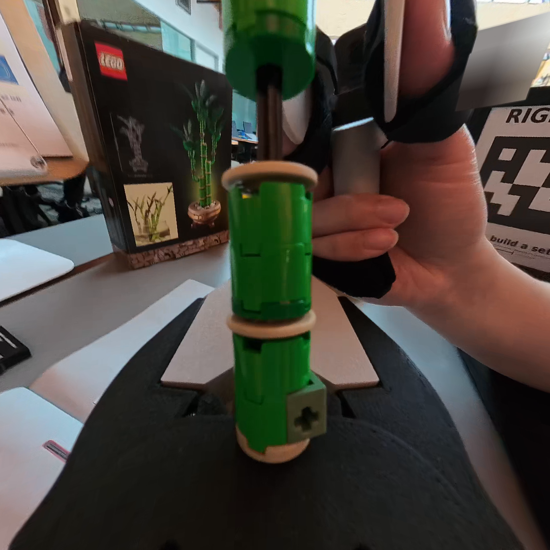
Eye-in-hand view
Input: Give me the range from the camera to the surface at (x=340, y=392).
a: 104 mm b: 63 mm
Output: b
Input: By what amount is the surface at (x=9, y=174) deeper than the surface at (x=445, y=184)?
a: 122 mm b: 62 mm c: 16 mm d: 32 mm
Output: a
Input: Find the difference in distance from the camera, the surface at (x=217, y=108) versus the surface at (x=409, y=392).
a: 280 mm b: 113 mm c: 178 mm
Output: a
